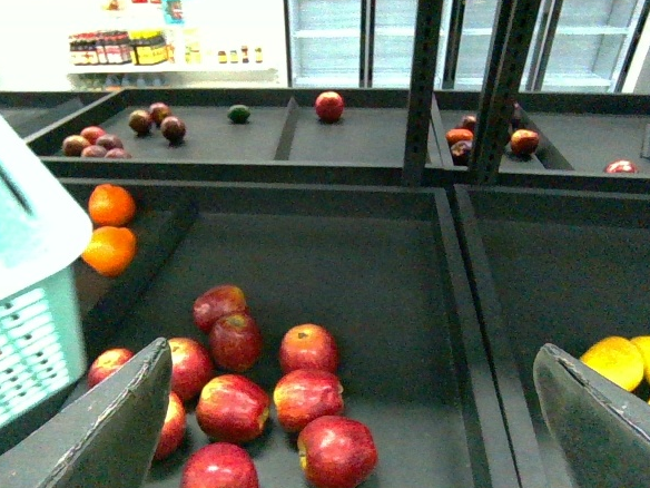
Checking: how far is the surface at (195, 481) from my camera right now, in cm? 42.3 centimetres
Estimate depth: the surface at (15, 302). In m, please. 0.315 metres
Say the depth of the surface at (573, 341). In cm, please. 65.5 centimetres
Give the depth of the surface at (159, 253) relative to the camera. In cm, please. 84.2 centimetres
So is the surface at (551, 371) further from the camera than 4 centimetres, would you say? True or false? True
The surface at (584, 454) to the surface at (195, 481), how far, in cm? 42.8 centimetres
